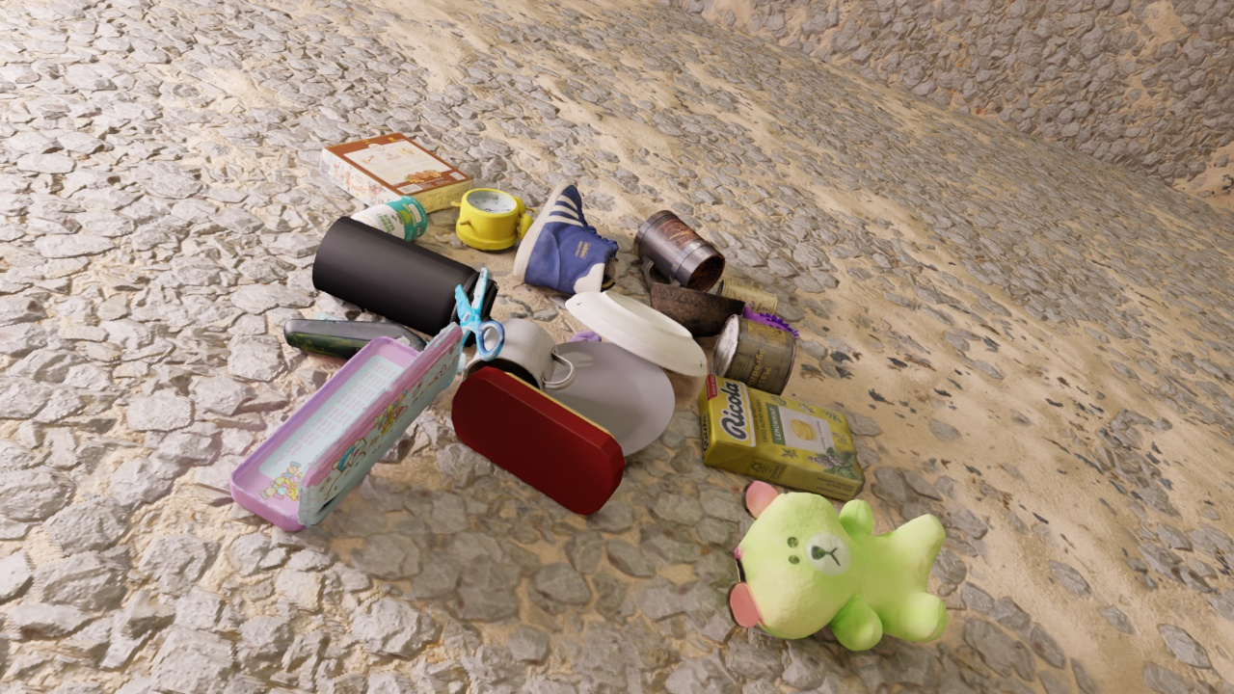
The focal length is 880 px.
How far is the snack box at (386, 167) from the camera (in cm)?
119.7
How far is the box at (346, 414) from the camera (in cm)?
74.3
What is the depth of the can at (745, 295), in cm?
122.7
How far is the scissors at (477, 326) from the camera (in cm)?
85.7
